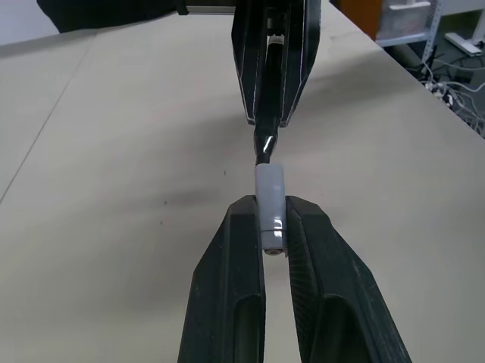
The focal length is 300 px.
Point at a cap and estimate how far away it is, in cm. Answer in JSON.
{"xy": [270, 200], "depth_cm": 9.3}
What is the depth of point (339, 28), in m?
0.397
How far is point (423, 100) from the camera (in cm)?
26.4
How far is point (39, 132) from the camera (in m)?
0.333
